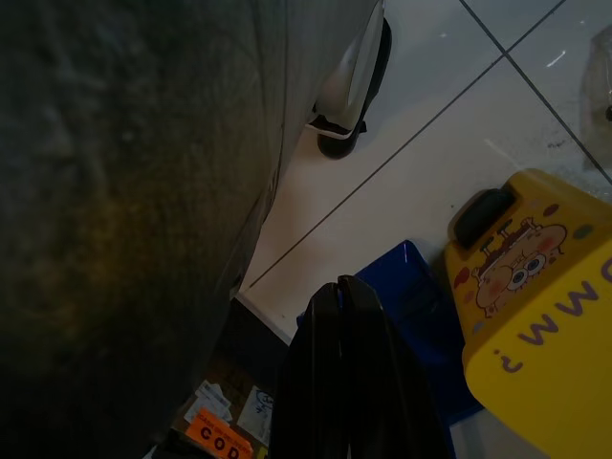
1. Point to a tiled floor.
(x=422, y=154)
